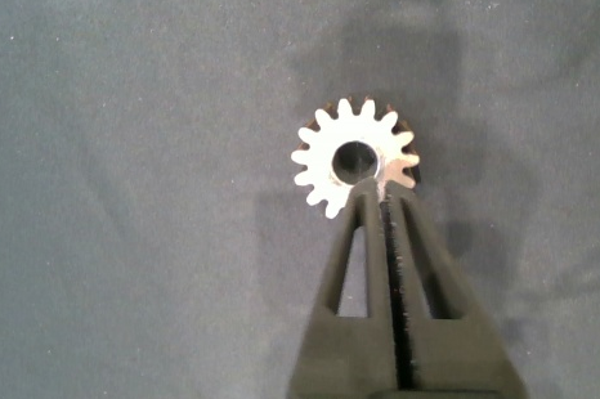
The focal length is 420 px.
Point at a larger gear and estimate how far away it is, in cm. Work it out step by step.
Position in the image: (339, 148)
Edges: (297, 173), (408, 131)
Size in pixels = √((408 − 297)² + (173 − 131)²) = 119 px
Real size ≈ 4.2 cm
Depth = focal length × real size ÷ size in pixels = 420 × 4.2 ÷ 119 = 14.8 cm
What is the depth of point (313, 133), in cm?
14.5
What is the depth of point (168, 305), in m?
0.194
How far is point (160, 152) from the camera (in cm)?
17.1
